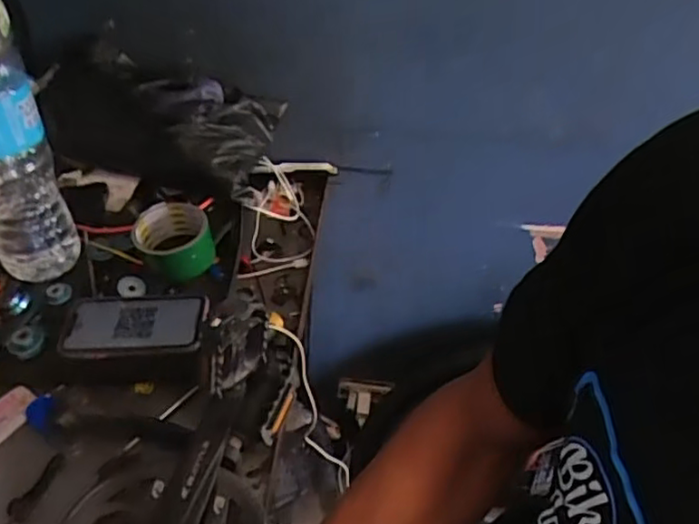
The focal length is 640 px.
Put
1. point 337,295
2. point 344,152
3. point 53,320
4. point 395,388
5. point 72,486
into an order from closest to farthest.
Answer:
point 72,486 → point 53,320 → point 344,152 → point 337,295 → point 395,388

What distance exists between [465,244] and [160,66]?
55.3 cm

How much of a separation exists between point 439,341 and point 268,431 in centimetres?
63.7

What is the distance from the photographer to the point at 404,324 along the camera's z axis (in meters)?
1.175

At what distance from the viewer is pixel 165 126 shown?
78.4 centimetres

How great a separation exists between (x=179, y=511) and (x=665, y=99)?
0.839 meters

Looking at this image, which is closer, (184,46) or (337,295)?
(184,46)

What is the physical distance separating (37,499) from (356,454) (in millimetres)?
797

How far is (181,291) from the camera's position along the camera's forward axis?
72.7cm

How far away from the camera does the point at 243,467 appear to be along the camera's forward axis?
641mm

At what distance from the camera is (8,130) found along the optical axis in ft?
2.027

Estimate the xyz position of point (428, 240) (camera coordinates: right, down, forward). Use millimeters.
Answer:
(132, -36, 1075)

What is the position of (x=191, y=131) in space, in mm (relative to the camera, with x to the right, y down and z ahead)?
(-199, -165, 799)

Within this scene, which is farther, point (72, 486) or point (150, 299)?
point (150, 299)

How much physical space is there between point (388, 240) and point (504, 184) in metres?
0.214

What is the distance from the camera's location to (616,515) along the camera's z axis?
0.240 meters

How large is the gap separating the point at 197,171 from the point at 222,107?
9.7 centimetres

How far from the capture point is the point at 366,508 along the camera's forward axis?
0.425 meters

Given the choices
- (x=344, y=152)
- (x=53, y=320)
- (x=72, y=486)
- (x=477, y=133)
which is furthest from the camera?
(x=344, y=152)

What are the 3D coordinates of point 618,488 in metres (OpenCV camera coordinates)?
(0.100, 0.084, 0.242)

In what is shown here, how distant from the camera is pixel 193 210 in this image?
2.509 ft

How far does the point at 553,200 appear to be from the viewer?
996mm

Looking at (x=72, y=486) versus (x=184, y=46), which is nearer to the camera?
(x=72, y=486)
